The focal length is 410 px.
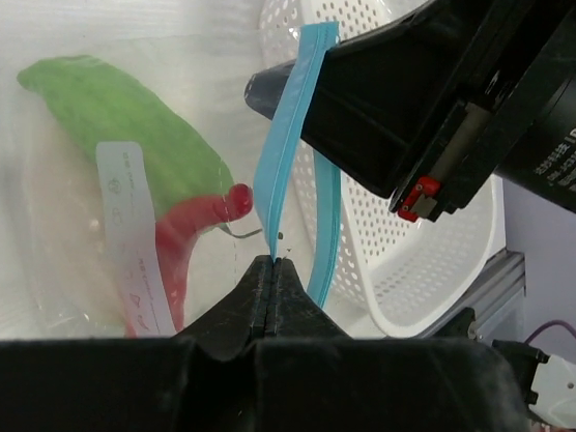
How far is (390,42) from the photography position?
0.476 feet

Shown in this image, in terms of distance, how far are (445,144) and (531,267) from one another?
0.712 meters

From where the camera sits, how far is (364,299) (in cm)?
34.4

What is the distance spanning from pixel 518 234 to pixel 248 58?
0.612 metres

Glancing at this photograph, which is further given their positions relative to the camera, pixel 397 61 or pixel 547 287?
pixel 547 287

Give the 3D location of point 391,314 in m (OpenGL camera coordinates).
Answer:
(0.099, -0.094, -0.387)

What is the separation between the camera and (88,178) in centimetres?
26.0

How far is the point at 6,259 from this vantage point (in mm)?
241

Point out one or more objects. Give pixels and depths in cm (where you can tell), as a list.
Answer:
- zip-top bag (33, 163): 24.5 cm
- light blue zipper (280, 152): 14.0 cm
- pale radish (59, 235): 25.5 cm
- red chili (189, 235)

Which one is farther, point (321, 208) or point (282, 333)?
point (321, 208)

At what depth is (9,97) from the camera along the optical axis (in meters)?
0.237

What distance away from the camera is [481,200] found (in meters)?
0.466

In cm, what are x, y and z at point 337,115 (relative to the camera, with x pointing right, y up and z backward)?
(2.0, 4.1, -16.5)

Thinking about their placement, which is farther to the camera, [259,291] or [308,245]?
[308,245]

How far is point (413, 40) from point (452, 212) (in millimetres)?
62

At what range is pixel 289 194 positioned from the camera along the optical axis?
37.5cm

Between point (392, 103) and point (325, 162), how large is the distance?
0.132ft

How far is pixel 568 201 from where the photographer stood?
142 millimetres
